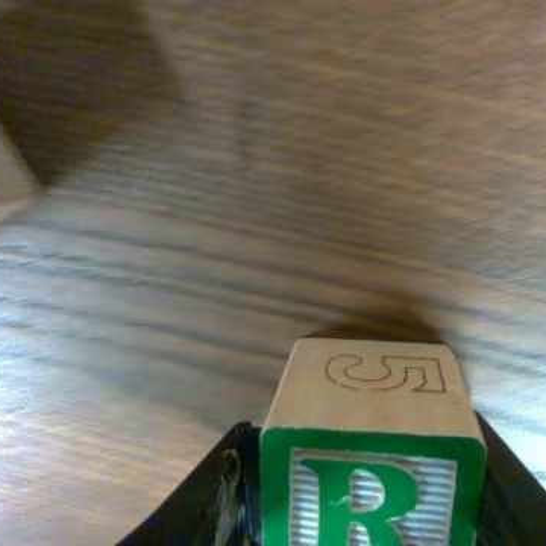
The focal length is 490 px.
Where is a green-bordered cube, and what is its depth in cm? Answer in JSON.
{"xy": [370, 433], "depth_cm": 7.1}
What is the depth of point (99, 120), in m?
0.088
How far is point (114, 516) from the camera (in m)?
0.110
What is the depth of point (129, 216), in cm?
9.2
